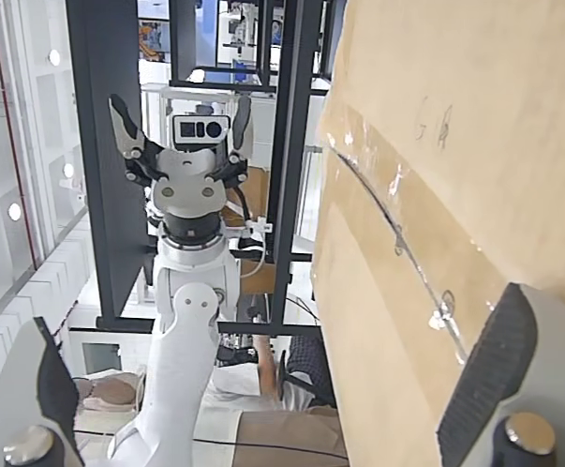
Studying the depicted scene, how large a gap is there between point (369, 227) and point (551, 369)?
0.146 metres

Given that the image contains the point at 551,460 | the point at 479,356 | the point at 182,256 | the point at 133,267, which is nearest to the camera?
the point at 551,460

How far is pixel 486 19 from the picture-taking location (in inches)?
5.08

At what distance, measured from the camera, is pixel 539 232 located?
0.327 feet

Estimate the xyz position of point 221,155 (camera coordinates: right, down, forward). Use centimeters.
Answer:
(-6.1, -7.1, 44.7)

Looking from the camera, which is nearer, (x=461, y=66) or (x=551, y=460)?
(x=551, y=460)

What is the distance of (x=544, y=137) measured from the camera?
0.328 ft

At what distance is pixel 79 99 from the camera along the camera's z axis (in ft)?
2.250

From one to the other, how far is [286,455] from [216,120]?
2.269ft

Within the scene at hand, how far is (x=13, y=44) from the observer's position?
4369 millimetres

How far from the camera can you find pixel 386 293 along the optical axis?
0.635 feet

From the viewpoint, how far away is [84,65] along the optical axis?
2.200 ft

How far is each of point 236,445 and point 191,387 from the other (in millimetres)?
405

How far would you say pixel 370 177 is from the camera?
221 mm

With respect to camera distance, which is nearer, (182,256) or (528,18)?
(528,18)

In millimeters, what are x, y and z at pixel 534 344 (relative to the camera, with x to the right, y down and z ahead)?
(46, 21, 80)

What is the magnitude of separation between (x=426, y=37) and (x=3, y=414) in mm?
172

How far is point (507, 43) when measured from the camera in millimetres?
118

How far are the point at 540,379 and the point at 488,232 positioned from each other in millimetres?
53

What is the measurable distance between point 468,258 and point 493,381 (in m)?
0.053

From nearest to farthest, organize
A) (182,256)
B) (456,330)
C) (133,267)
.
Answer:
1. (456,330)
2. (182,256)
3. (133,267)

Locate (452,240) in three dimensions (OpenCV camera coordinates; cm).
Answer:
(5.2, 0.3, 14.1)

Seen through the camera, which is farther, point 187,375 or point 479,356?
point 187,375
